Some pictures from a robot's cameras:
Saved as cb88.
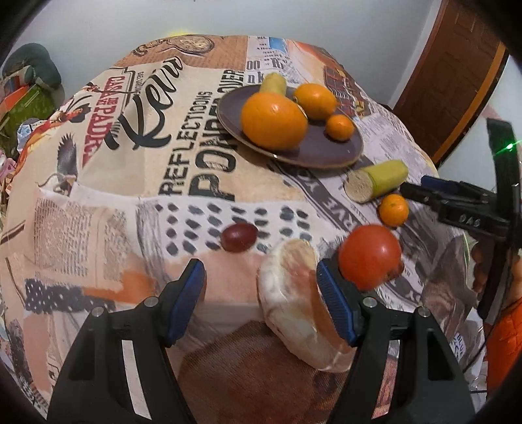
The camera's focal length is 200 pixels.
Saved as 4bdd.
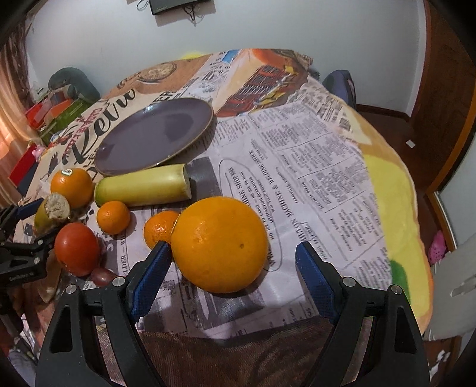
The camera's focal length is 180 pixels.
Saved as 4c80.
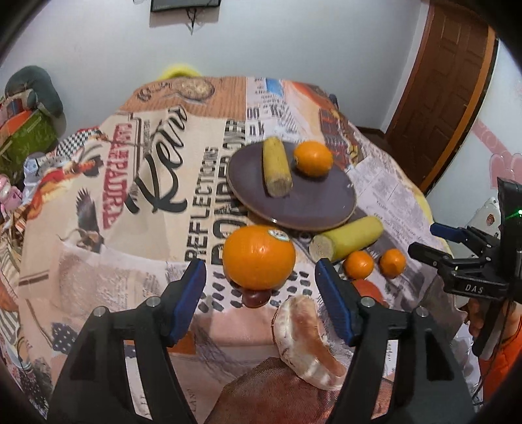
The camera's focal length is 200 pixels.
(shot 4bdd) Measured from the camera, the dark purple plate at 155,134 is ten inches away.
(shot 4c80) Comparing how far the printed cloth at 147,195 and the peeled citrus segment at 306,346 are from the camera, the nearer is the peeled citrus segment.
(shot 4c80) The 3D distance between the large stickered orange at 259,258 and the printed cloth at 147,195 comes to seven inches.
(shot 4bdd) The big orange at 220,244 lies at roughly four inches from the camera.
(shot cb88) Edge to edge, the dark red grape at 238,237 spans one inch.
